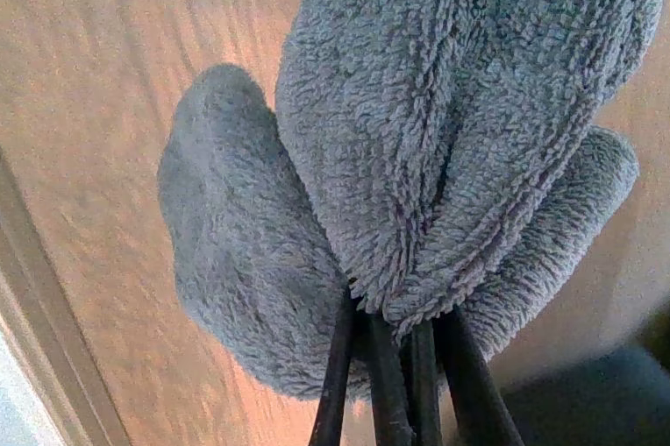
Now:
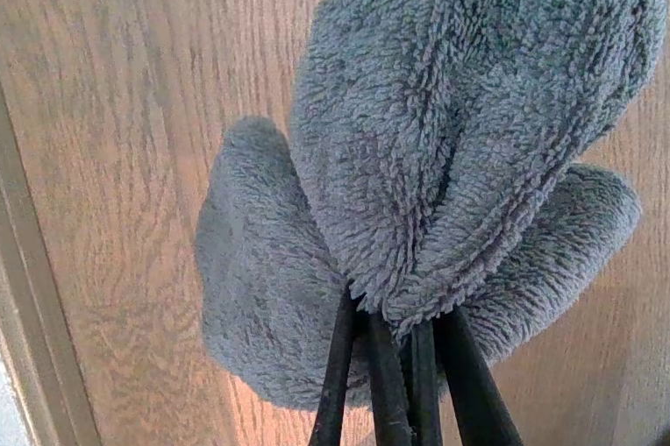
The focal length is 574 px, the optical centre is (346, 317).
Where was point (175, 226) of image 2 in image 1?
[133, 88]
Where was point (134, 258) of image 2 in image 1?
[88, 125]
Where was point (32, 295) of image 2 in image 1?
out of view
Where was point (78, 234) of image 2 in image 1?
[19, 98]
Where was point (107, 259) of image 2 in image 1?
[57, 128]
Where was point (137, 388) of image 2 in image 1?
[109, 270]
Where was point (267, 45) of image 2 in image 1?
out of view
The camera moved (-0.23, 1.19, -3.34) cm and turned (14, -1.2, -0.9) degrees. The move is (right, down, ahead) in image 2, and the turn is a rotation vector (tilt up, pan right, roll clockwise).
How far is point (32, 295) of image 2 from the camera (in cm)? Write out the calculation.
In image 1: out of view, so can't triangulate
Depth by eye ≈ 44.7 cm
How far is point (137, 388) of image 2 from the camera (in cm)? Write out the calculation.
In image 1: (109, 270)
Lens distortion: small
Corrected for the turn = (109, 270) rotated by (-14, 1.2, 0.9) degrees = (121, 407)
Disparity in y = 407 − 388 = 19 px
Pixels from centre = 407 − 317 = 90 px
Depth = (focal length × move down − pixels from centre × move ahead) ÷ disparity = (574 × 1.19 − 90 × (-3.34)) ÷ 19 = (683.06 − (-300.6)) ÷ 19 = 983.66 ÷ 19 = 51.8 cm
